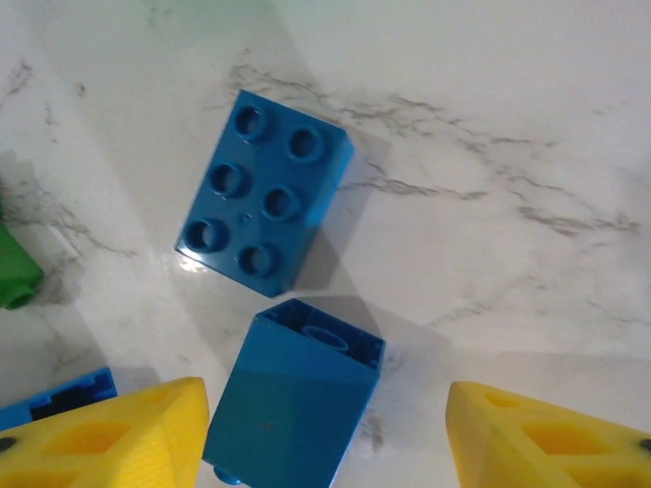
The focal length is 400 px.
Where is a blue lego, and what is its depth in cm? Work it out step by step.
Location: (277, 167)
Edges: (230, 277), (300, 113)
Apparent size = sqrt((300 - 230)^2 + (277 - 113)^2) = 178 px
Physical size ≈ 4.6 cm
Distance from the camera = focal length * physical size / apparent size = 400 * 4.6 / 178 = 10.3 cm
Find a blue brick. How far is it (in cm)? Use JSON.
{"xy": [96, 386], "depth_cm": 12.8}
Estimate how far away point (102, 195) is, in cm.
13.6
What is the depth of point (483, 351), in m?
0.112
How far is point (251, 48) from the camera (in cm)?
12.6
